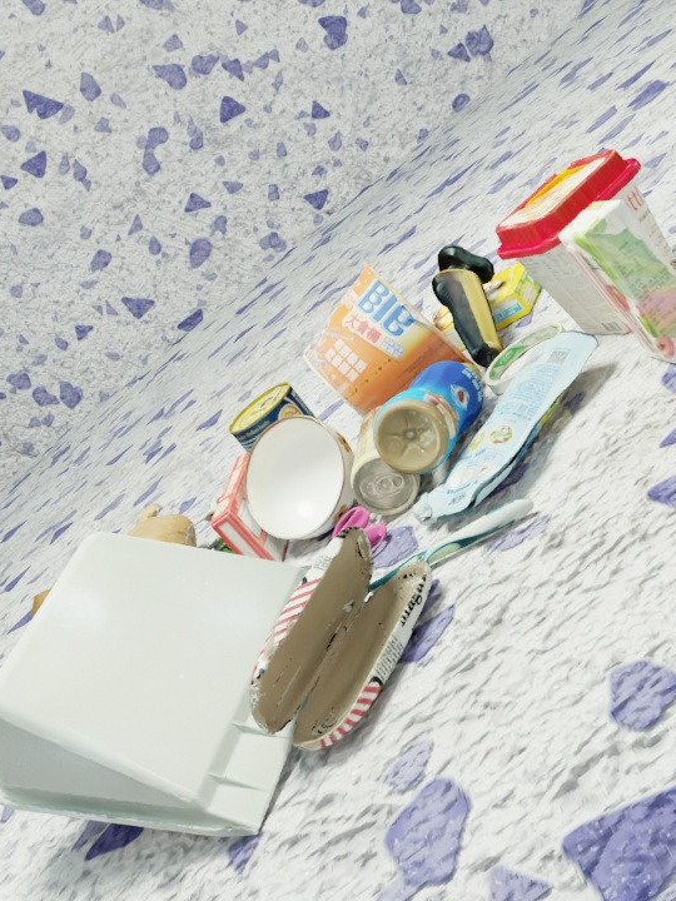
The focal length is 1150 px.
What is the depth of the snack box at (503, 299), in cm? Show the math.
Endpoints: (445, 337), (535, 280)
Real size ≈ 11.4 cm
Size in the image = √((535 - 445)² + (337 - 280)²) = 107 px
Depth = focal length × real size / size in the image = 1150 × 11.4 / 107 = 122.5 cm
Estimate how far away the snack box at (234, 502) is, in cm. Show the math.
Endpoints: (240, 454), (284, 559)
Real size ≈ 11.0 cm
Size in the image = √((284 - 240)² + (559 - 454)²) = 114 px
Depth = focal length × real size / size in the image = 1150 × 11.0 / 114 = 111.0 cm
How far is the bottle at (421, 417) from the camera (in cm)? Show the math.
Endpoints: (380, 459), (479, 376)
Real size ≈ 11.0 cm
Size in the image = √((479 - 380)² + (459 - 376)²) = 129 px
Depth = focal length × real size / size in the image = 1150 × 11.0 / 129 = 98.1 cm
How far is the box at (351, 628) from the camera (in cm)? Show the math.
Endpoints: (366, 533), (262, 728)
Real size ≈ 14.6 cm
Size in the image = √((366 - 262)² + (728 - 533)²) = 221 px
Depth = focal length × real size / size in the image = 1150 × 14.6 / 221 = 76.0 cm
